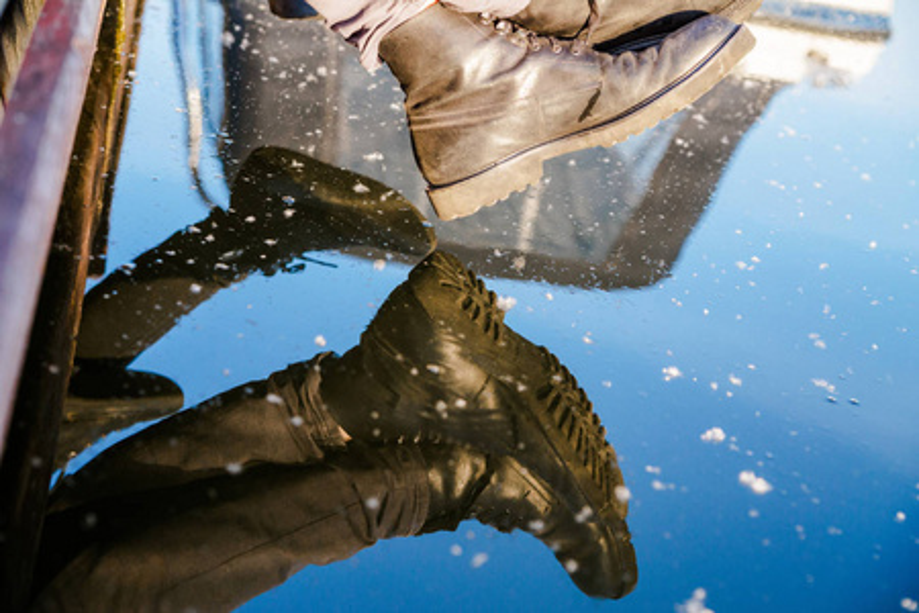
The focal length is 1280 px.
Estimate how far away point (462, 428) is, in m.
0.820
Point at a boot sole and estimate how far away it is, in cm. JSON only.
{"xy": [587, 139], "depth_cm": 104.0}
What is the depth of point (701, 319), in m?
0.972
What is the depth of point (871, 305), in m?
1.028
